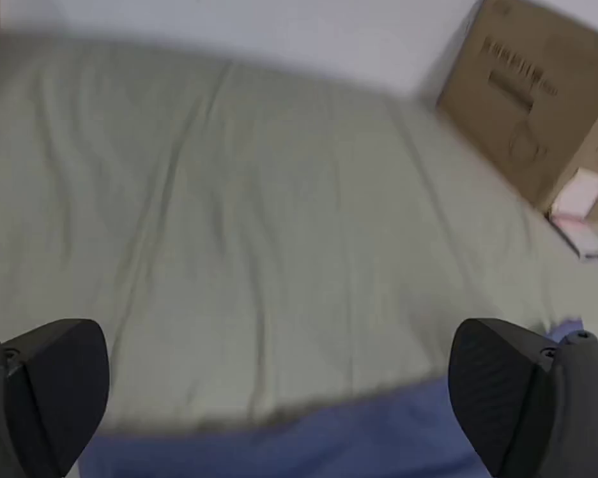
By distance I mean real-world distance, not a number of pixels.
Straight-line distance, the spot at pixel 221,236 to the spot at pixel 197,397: 21.9 cm.
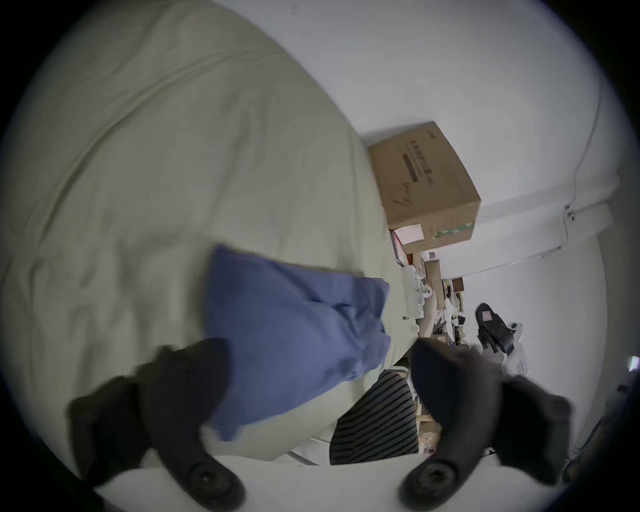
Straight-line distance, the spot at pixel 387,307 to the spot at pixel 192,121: 65.2 cm.
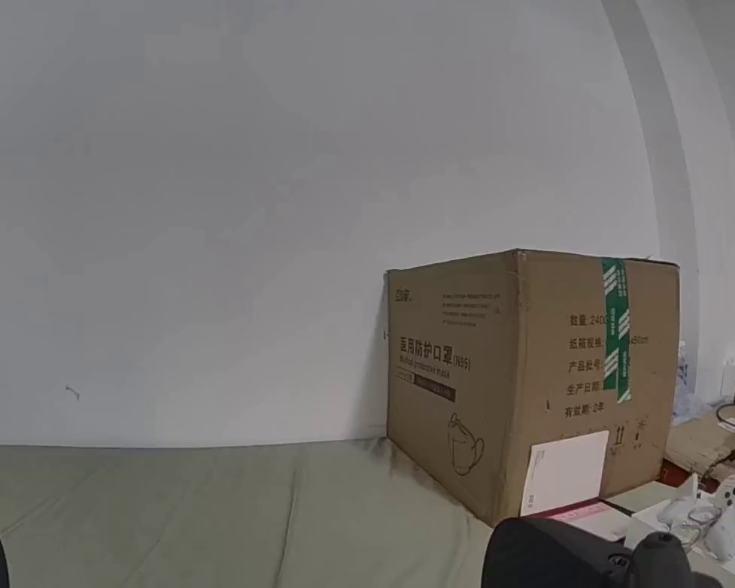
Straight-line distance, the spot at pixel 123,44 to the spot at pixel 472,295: 122.9 cm.
